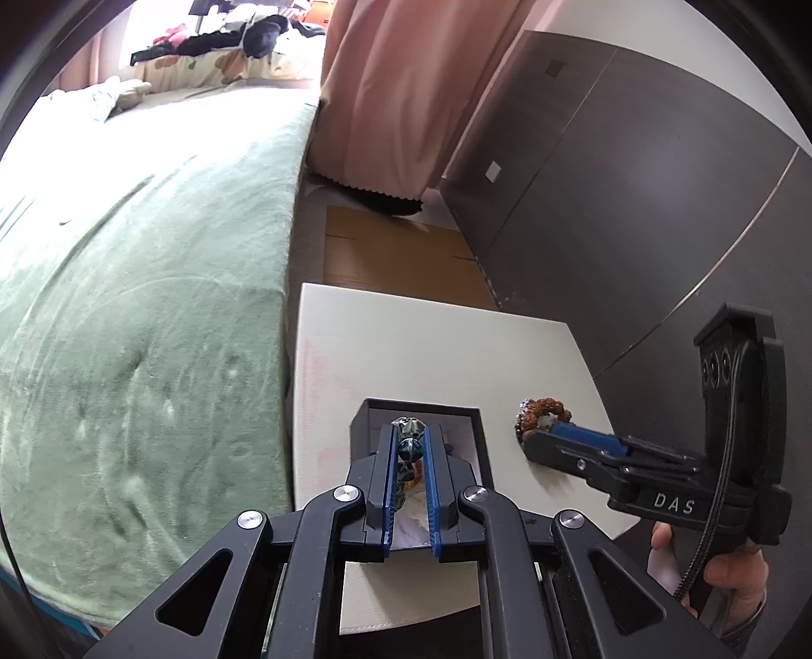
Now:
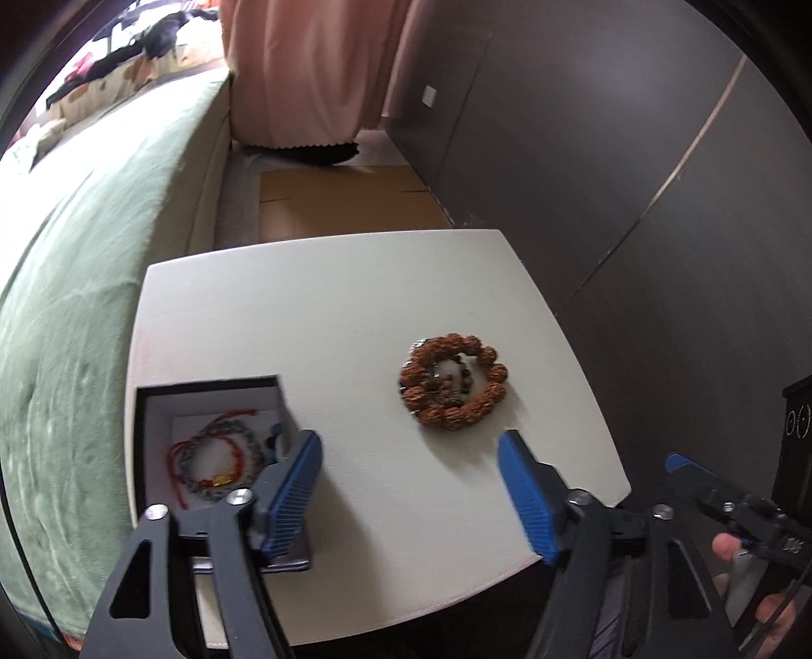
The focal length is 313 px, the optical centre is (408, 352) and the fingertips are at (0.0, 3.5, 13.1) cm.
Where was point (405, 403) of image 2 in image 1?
[519, 441]
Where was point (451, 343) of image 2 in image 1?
[550, 404]
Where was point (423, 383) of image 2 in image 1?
[536, 428]
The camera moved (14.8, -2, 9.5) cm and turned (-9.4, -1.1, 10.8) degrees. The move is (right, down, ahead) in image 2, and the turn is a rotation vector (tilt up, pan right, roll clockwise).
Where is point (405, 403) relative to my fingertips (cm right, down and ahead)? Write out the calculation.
In image 1: (519, 441)
Lens distortion: too large to triangulate
Depth by eye ≈ 23.0 cm
Right of the camera = (x - centre x) × depth / focal length = (405 - 408) × 23.0 / 313 = -0.2 cm
Down from the camera = (y - centre y) × depth / focal length = (403 - 352) × 23.0 / 313 = 3.7 cm
Offset = (right, down, depth) - fingertips = (-0.2, 3.7, 23.0) - (0.0, 3.5, 13.1) = (-0.2, 0.2, 9.9) cm
Is that point where the fingertips would close? no
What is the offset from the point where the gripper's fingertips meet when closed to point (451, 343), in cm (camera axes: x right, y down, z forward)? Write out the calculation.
In image 1: (550, 404)
Lens distortion: too large to triangulate
Depth by eye ≈ 25.7 cm
Right of the camera = (x - centre x) × depth / focal length = (451 - 408) × 25.7 / 313 = 3.5 cm
Down from the camera = (y - centre y) × depth / focal length = (343 - 352) × 25.7 / 313 = -0.7 cm
Offset = (right, down, depth) - fingertips = (3.5, -0.7, 25.7) - (0.0, 3.5, 13.1) = (3.5, -4.2, 12.6) cm
Is that point where the fingertips would close? no
